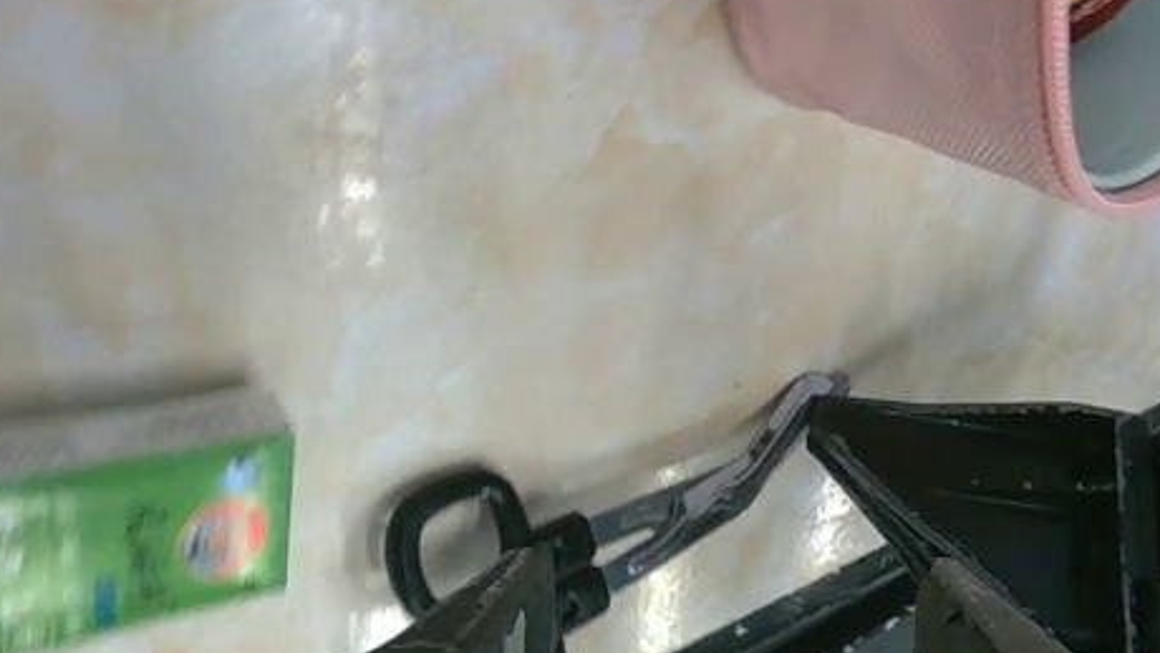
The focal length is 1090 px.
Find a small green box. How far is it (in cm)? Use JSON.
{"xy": [59, 528], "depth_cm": 15.9}
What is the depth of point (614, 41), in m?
0.206
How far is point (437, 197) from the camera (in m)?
0.196
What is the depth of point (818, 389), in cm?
30.3
